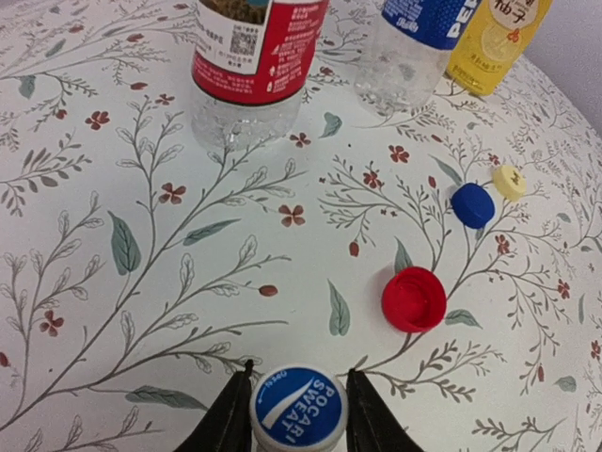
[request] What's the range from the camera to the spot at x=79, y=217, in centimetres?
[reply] It's roughly 13.6 cm from the lens.
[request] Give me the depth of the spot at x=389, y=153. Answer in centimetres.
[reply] Roughly 20.5 cm from the viewpoint.
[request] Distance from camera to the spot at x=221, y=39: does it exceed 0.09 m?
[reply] yes
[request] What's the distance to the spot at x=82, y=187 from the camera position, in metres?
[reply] It's 0.144 m away.
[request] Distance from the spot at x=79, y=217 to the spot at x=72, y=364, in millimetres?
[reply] Around 72 mm.
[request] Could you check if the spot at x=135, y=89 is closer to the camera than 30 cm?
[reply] yes
